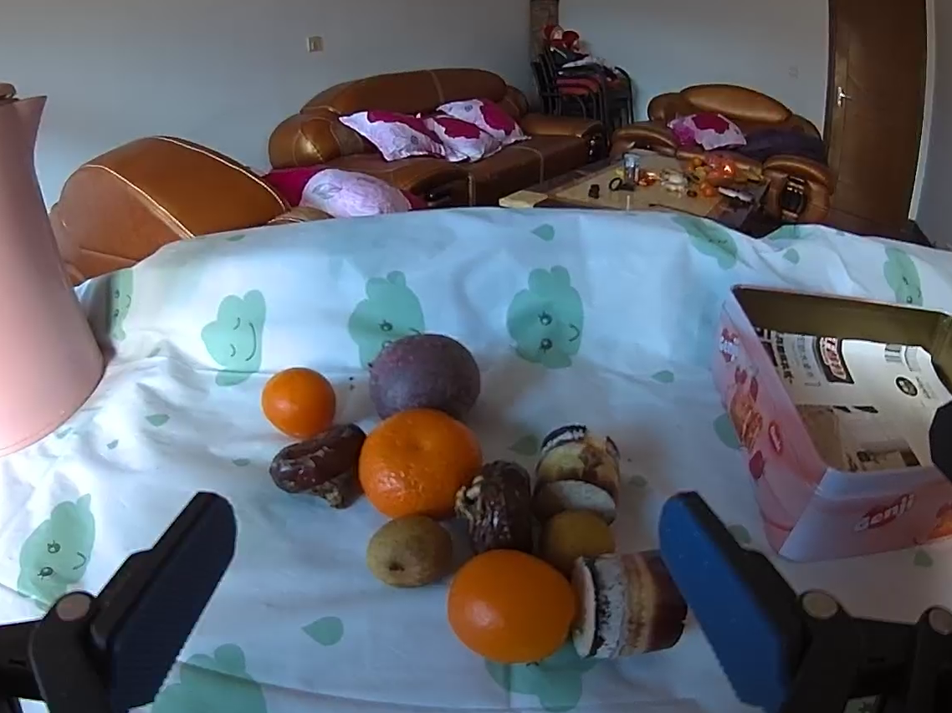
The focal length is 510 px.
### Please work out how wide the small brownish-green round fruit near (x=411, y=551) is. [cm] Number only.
2.9

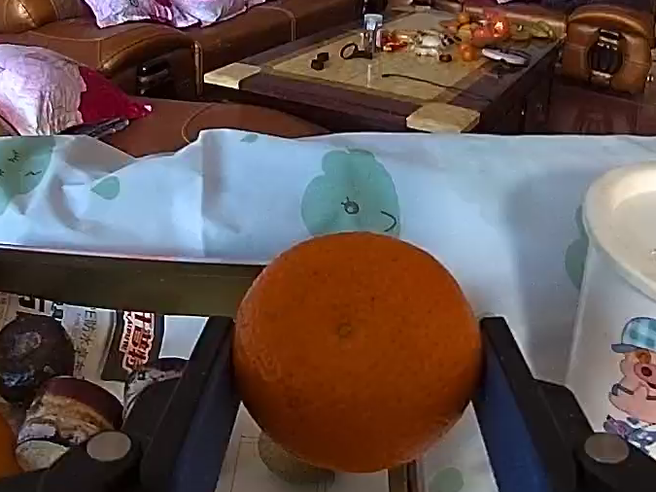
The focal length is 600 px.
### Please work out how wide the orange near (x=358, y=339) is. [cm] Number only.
4.3

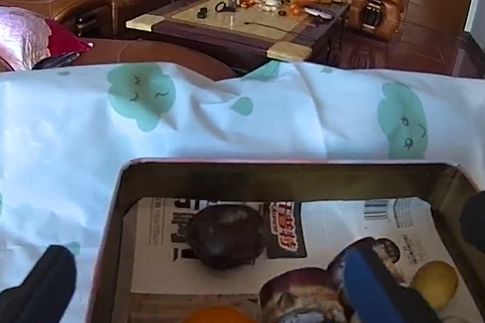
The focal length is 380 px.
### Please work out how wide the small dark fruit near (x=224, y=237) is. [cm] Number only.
3.7

